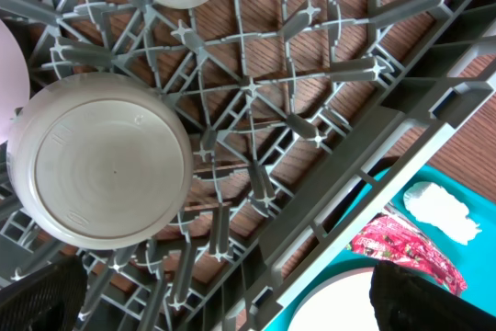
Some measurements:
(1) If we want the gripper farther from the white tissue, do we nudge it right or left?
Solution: left
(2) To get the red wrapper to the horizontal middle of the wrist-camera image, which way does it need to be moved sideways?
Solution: left
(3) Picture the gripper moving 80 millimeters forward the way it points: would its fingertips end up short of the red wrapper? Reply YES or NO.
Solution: YES
